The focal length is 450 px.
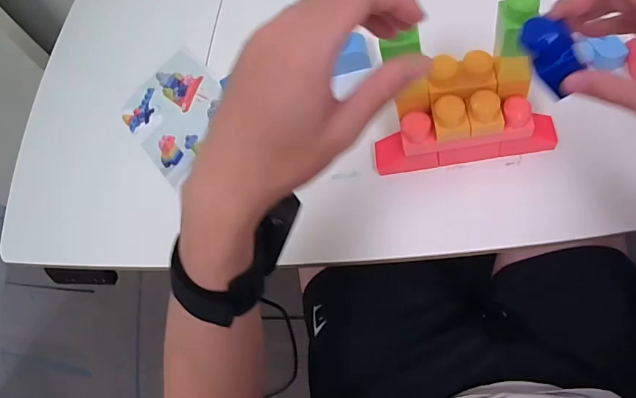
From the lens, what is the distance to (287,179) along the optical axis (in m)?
0.23

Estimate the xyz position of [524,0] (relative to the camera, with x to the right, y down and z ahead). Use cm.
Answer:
(15.0, -15.0, 29.0)

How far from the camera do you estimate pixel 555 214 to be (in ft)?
1.42

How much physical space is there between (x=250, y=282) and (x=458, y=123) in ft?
0.77

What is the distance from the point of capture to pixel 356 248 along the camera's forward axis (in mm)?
494

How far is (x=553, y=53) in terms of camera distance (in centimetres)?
23.2

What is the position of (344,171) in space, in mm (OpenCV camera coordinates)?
(29, -30, 492)

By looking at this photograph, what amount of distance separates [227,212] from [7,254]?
2.113ft

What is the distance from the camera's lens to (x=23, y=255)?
63.4 cm

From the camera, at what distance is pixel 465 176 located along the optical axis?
45.7 centimetres

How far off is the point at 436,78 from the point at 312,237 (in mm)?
223

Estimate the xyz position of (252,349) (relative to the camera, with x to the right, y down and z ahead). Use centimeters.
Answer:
(-5.5, 11.7, 34.2)

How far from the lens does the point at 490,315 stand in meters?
0.47

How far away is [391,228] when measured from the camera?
48.3cm

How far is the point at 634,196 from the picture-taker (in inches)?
15.61
